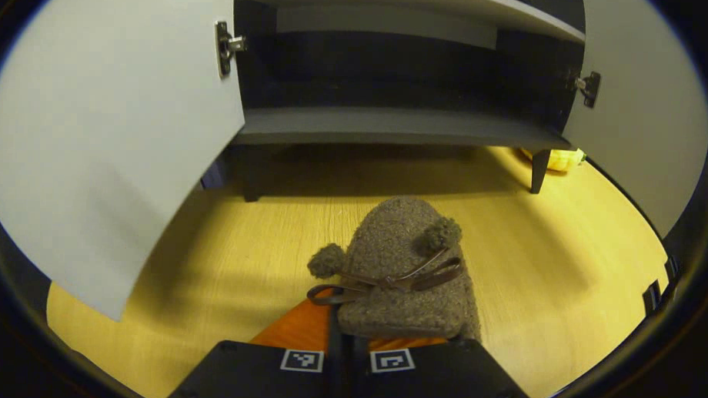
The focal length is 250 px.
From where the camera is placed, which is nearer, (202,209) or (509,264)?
(509,264)

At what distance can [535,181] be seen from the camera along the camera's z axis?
0.35 metres

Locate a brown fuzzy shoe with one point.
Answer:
(405, 269)

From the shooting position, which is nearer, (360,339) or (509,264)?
(360,339)

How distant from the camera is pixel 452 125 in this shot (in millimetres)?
270

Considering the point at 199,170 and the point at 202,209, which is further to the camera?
the point at 202,209

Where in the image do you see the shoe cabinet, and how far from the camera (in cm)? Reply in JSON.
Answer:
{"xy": [394, 125], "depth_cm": 26.0}

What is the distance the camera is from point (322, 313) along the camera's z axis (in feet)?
0.38

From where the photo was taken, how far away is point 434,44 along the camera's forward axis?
39.8 centimetres

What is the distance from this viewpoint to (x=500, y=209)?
33.4cm

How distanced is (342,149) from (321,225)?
20.7cm

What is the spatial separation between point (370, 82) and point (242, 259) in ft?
1.31

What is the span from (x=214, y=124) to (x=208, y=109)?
0.056ft

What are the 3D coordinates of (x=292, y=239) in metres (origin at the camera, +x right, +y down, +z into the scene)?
(-0.075, 0.058, 0.292)

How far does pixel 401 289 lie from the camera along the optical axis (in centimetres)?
11.4

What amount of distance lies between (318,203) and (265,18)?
371 millimetres

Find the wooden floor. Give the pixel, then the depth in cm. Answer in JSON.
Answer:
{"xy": [240, 253], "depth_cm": 26.9}

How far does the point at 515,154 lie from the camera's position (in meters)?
0.47

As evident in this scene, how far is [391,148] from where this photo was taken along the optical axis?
466 mm

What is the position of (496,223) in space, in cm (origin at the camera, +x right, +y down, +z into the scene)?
(20.4, 4.5, 31.0)
